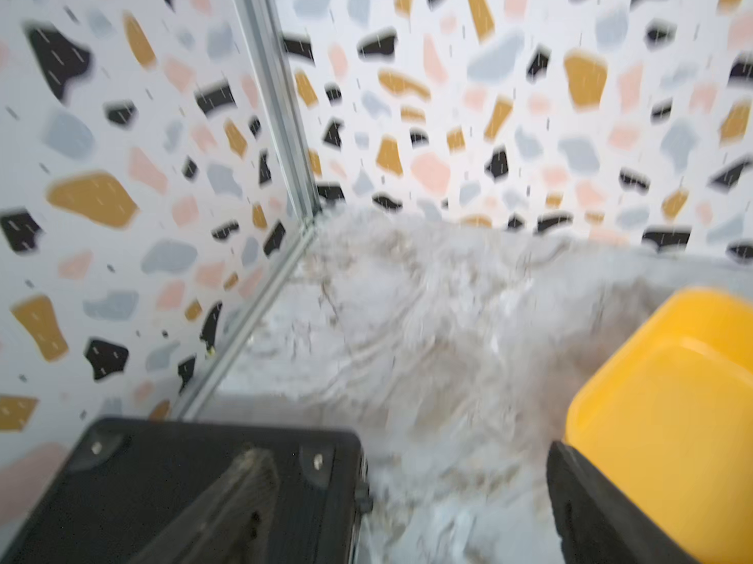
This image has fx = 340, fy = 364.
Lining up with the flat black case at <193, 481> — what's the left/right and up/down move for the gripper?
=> left 14.2cm / down 12.8cm
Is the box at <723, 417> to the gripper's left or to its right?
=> right
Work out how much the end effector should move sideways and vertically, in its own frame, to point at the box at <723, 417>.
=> right 27.9cm / down 16.1cm
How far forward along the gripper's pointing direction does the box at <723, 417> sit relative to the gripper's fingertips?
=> 15.6cm
